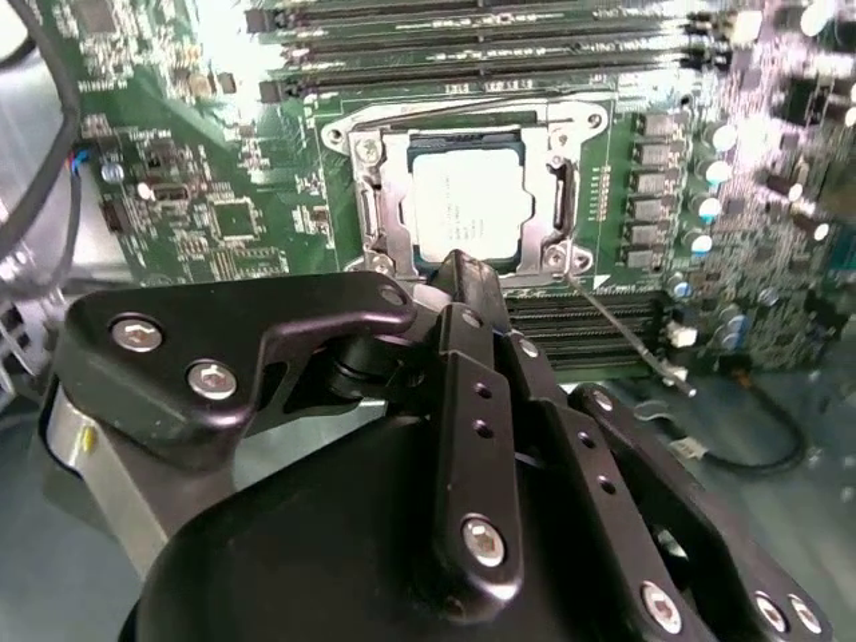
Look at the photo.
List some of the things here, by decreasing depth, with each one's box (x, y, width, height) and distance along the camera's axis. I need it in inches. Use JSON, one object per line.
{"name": "black cable", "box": [0, 169, 82, 132], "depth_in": 9.5}
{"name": "green motherboard", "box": [35, 0, 821, 376], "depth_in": 7.8}
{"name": "black cable", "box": [0, 0, 80, 261], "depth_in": 6.5}

